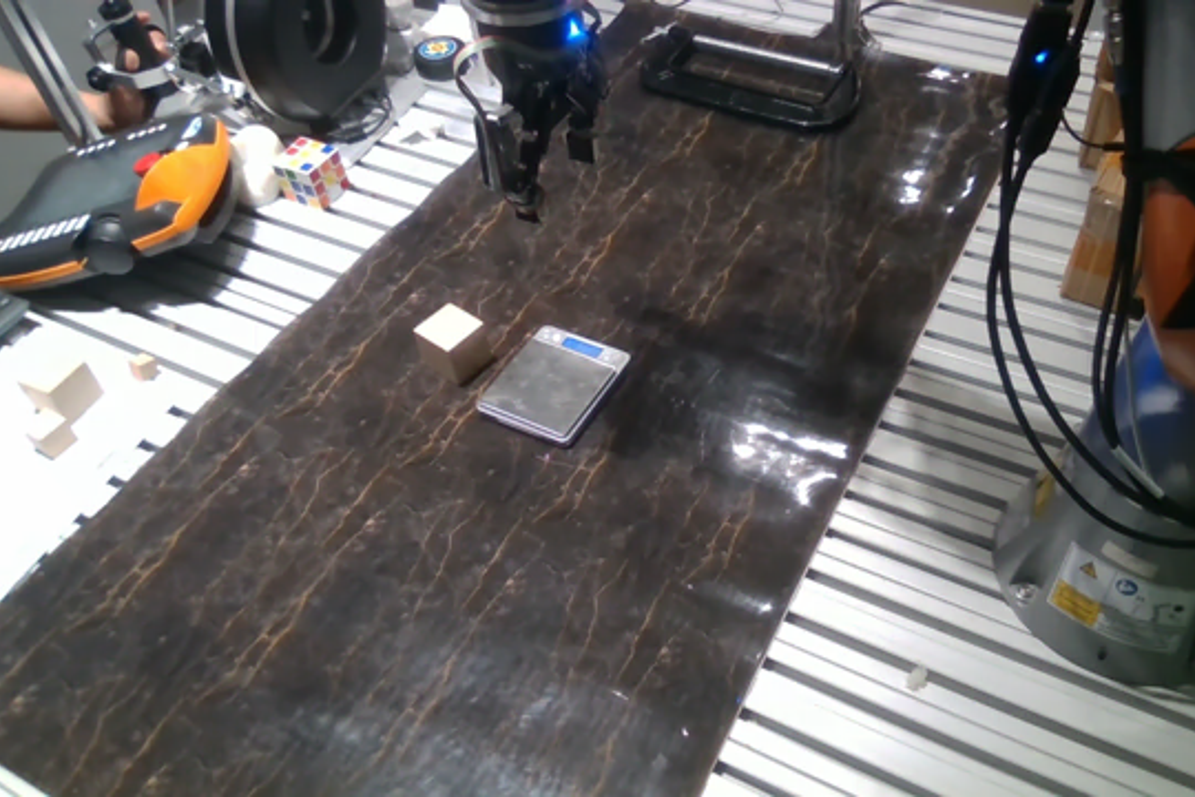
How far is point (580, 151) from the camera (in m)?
0.87
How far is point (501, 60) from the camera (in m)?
0.73
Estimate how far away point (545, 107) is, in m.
0.76
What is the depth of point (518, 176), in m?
0.78
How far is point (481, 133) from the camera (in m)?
0.74
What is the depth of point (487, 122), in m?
0.73
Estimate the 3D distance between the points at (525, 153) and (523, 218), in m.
0.06
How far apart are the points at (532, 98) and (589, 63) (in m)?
0.08
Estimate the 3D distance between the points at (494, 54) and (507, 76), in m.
0.02
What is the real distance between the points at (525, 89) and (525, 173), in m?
0.06
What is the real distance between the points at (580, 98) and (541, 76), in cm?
7.6
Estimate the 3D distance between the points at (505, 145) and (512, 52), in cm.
6.4
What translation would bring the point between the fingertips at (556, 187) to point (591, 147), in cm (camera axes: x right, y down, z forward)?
2.8, -3.6, 1.0
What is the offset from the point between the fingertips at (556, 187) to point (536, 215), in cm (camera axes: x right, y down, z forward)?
-1.1, 3.0, -3.5
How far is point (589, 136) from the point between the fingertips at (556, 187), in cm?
5.1
